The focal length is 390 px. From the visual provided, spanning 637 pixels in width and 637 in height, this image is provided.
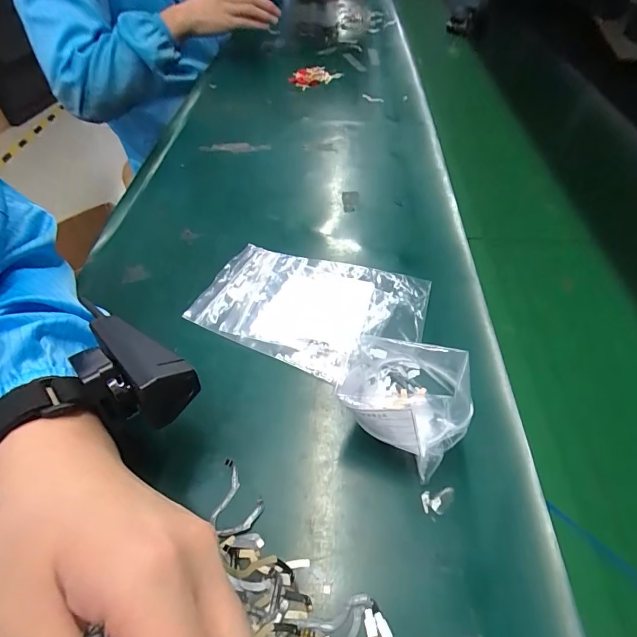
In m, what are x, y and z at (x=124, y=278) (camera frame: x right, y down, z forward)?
(-0.176, -0.037, 0.358)

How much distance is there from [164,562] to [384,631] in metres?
0.121

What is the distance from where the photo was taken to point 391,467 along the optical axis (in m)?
0.239

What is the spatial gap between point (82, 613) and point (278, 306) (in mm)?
225

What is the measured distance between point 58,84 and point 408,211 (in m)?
0.641

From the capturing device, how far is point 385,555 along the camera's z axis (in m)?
0.210

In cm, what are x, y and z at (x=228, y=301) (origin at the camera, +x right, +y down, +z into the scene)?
(-7.5, -1.4, 33.1)

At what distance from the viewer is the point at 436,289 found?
33.1cm

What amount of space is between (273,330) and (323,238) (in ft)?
0.400

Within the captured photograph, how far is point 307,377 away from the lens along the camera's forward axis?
0.281m

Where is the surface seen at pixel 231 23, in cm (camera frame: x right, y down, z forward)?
(-16.5, -55.9, 74.5)

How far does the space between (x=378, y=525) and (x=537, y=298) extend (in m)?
0.237

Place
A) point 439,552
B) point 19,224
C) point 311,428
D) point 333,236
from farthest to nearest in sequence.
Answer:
point 333,236
point 19,224
point 311,428
point 439,552

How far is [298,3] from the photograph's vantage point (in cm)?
97.5

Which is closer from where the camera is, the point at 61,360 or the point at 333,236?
the point at 61,360

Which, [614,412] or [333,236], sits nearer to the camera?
[614,412]

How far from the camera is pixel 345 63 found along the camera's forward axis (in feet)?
2.396

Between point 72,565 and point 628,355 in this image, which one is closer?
point 72,565

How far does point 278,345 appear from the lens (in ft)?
0.972

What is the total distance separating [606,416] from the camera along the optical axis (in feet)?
0.876

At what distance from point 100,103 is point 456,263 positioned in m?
0.679

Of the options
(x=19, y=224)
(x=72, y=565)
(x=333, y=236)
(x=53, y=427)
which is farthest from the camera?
(x=333, y=236)

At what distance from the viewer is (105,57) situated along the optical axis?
668 mm
